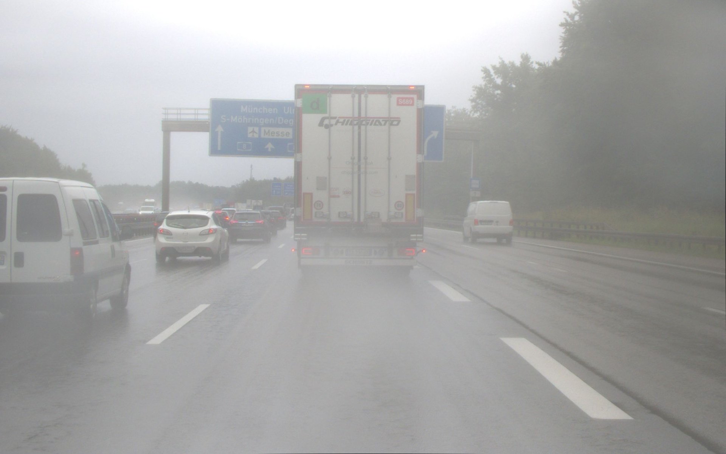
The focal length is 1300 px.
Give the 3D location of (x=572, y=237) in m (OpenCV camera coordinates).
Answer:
(12.45, 0.87, 76.17)

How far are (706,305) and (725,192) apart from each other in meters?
60.5

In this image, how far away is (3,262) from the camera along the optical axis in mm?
15452

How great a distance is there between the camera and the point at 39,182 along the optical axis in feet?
51.0

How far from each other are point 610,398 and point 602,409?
0.56 m

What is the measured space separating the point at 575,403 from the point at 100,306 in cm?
717

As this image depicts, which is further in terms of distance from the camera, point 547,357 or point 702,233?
point 702,233

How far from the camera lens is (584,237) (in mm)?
73136

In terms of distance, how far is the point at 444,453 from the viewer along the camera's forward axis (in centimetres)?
2539

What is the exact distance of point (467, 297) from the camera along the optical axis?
2210 cm

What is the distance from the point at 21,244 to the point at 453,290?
10.1 meters

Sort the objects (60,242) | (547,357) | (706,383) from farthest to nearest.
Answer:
(60,242) > (547,357) > (706,383)

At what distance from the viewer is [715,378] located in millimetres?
11595

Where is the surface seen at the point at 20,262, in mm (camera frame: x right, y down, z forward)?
(-4046, 473, 15442)

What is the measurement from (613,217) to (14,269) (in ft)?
217

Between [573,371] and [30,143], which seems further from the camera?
[30,143]

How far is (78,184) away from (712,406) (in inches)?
335

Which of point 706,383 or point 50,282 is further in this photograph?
point 50,282

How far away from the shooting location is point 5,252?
1546 centimetres

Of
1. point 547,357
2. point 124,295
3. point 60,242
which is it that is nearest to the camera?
point 547,357

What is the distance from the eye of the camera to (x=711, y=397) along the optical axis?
34.7ft

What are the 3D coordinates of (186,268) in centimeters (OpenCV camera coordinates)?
(-467, 122, 3491)

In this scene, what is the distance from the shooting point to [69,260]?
15.5 metres
